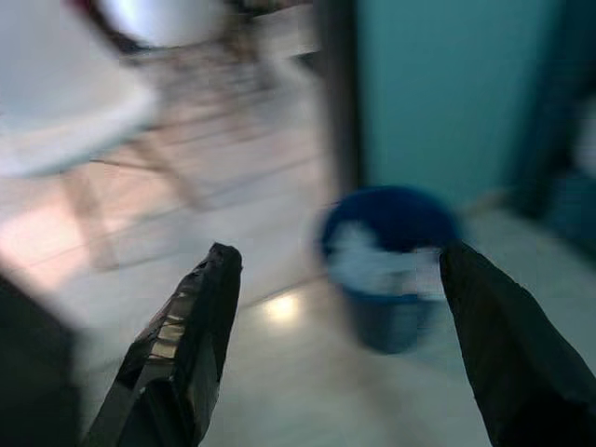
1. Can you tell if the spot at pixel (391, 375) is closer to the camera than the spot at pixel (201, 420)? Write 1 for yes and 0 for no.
0
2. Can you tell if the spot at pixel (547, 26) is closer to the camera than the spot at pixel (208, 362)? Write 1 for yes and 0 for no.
0
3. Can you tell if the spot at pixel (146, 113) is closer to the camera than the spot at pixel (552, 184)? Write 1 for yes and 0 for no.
0
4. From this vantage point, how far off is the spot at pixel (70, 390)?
around 902 millimeters
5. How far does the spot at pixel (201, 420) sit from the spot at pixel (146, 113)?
around 1121 millimeters
